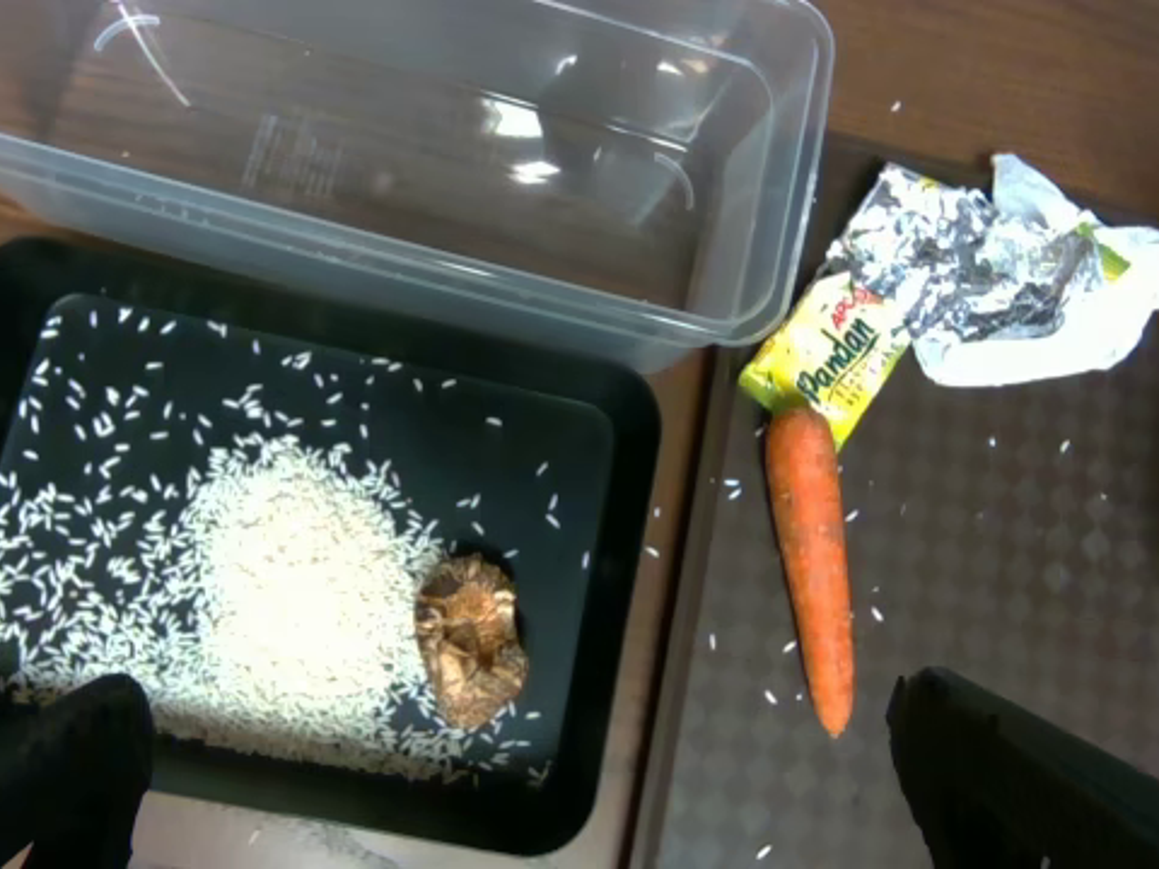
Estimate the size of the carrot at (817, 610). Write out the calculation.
Actual size ≈ 13.4 cm
Opposite edges: (795, 410), (831, 734)
Apparent size = √((831 − 795)² + (734 − 410)²) = 326 px
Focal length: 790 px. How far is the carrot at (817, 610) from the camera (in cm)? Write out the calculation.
Depth = focal length × actual size ÷ apparent size = 790 × 13.4 ÷ 326 = 32.5 cm
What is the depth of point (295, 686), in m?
0.31
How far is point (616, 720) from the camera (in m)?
0.32
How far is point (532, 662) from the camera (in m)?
0.32
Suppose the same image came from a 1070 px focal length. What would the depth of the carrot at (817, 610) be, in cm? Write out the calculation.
Depth = focal length × actual size ÷ apparent size = 1070 × 13.4 ÷ 326 = 44.0 cm
